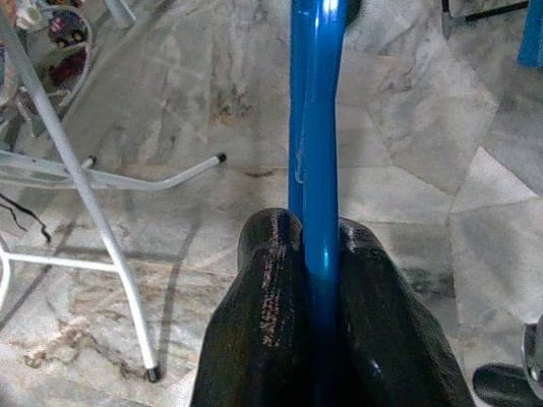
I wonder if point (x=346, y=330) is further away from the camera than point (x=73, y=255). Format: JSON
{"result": false}
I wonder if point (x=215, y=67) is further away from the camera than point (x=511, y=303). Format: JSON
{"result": true}
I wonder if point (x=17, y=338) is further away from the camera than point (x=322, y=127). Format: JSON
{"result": true}
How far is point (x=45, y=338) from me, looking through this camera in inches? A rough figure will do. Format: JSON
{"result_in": 40}
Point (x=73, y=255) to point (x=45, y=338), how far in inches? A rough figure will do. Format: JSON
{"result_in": 9}
